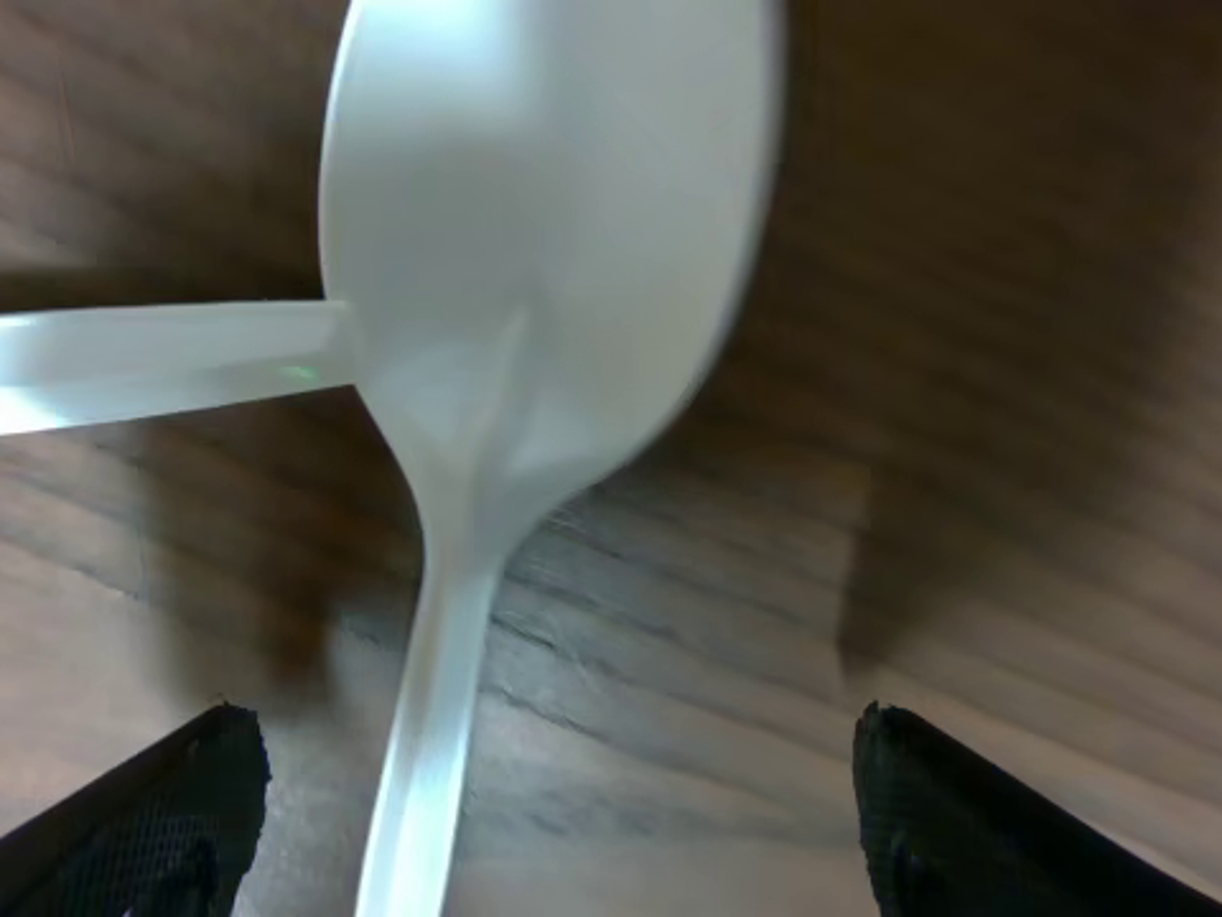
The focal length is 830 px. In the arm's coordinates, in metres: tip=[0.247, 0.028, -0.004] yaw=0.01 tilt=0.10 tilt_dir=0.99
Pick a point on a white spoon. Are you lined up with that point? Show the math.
White spoon: pixel (553, 126)
Spot straight below the gripper: (539, 702)
Offset right in the image: about 0.001 m
Offset up in the image: about 0.067 m
Image right, in the arm's axes = (cos(yaw), sin(yaw)) = (cos(0.01), sin(0.01)) = (1.000, 0.010)
Image up, in the arm's axes = (-sin(yaw), cos(yaw)) = (-0.010, 1.000)
Move = offset right * image right + offset up * image up = 0.001 * (1.000, 0.010) + 0.067 * (-0.010, 1.000) = (0.000, 0.067) m
Goal = tip + move = (0.247, 0.028) + (0.000, 0.067) = (0.247, 0.095) m
Length of the move = sqrt(0.000^2 + 0.067^2) = 0.067 m
Lined up (within 0.02 m)? 0.067 >= 0.02, so no
